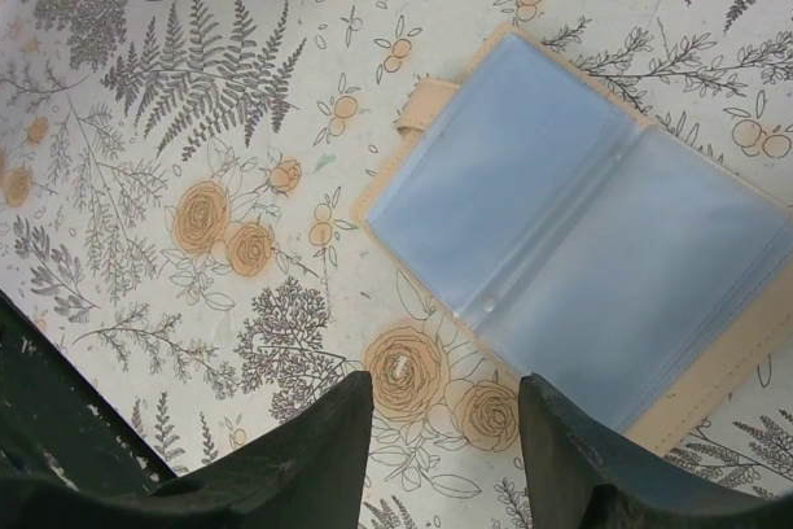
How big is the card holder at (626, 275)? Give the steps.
Real size ≈ 16.3 cm
Edges: (397, 122), (758, 362)
Size in the image = √((758 - 397)² + (362 - 122)²) = 433 px
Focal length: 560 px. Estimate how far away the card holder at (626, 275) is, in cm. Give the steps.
Depth = focal length · real size / size in the image = 560 · 16.3 / 433 = 21.1 cm
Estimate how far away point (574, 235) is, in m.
0.201
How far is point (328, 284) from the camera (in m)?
0.253
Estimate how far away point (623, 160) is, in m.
0.199
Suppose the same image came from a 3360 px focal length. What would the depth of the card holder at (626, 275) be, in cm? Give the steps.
Depth = focal length · real size / size in the image = 3360 · 16.3 / 433 = 126.5 cm
